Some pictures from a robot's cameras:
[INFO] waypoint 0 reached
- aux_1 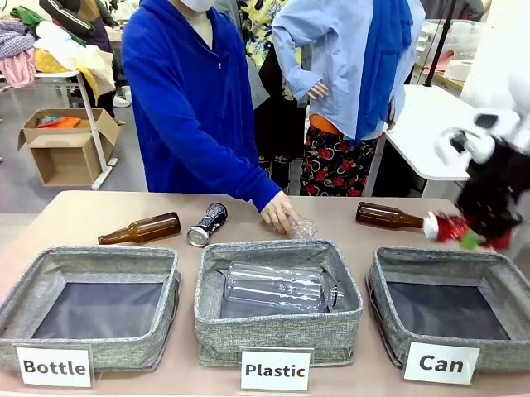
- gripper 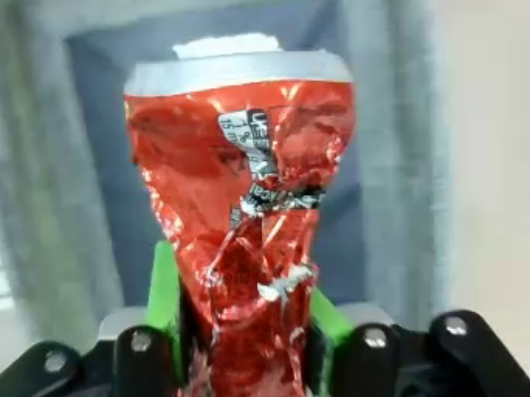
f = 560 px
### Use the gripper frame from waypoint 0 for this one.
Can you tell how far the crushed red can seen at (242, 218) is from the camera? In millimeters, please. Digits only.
114

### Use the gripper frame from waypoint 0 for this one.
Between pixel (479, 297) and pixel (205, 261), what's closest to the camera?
pixel (205, 261)

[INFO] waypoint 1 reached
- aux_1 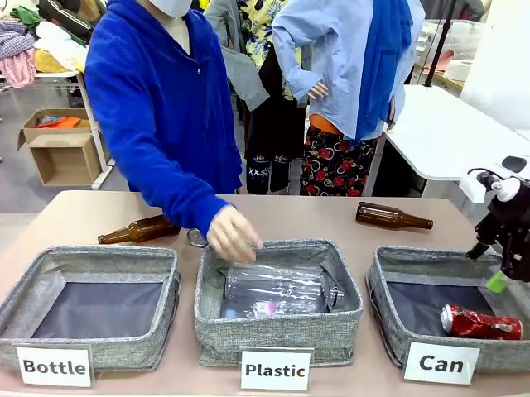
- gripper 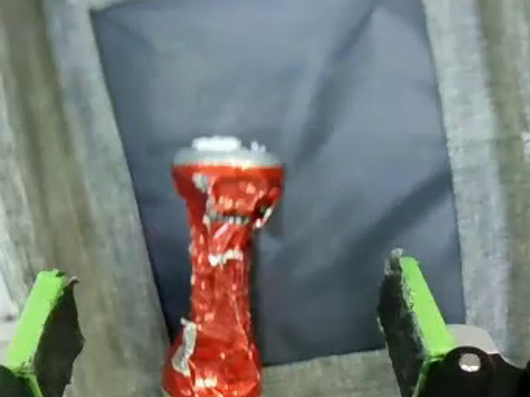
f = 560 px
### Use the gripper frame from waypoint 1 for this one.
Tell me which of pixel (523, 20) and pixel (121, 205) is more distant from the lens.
pixel (121, 205)

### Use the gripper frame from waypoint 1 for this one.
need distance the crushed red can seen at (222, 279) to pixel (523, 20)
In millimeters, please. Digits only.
165

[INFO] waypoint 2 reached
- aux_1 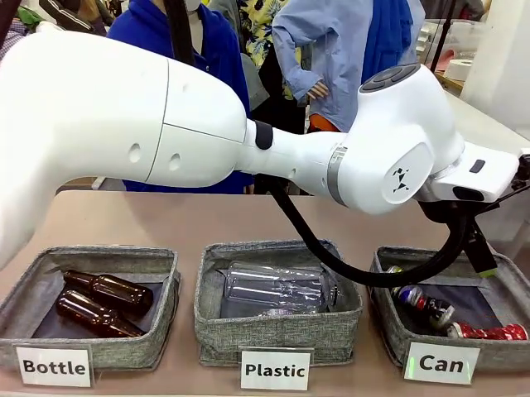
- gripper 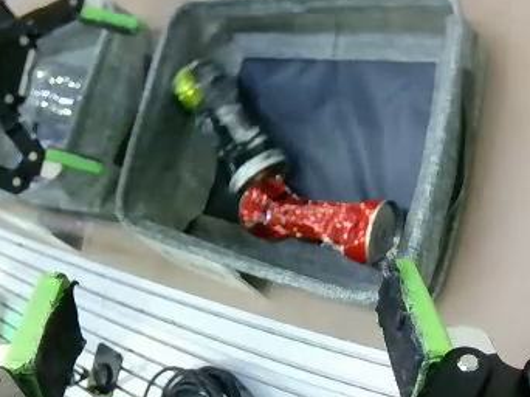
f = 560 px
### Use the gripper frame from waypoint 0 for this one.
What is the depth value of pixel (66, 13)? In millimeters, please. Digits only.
297

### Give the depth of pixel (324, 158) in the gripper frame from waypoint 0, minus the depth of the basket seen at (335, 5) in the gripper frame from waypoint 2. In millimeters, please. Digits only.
-314

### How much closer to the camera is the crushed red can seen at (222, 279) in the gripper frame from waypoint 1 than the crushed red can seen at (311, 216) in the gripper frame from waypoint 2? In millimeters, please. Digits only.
175

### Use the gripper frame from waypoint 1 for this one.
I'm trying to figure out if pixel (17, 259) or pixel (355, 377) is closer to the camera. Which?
pixel (17, 259)

